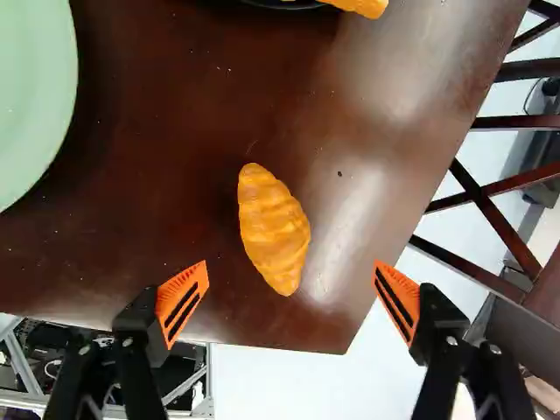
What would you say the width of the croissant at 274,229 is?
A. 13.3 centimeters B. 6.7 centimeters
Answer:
B
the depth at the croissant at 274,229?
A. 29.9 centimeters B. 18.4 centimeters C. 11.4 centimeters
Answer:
B
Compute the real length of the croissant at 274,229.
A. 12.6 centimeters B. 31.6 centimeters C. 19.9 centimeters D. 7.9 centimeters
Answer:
A
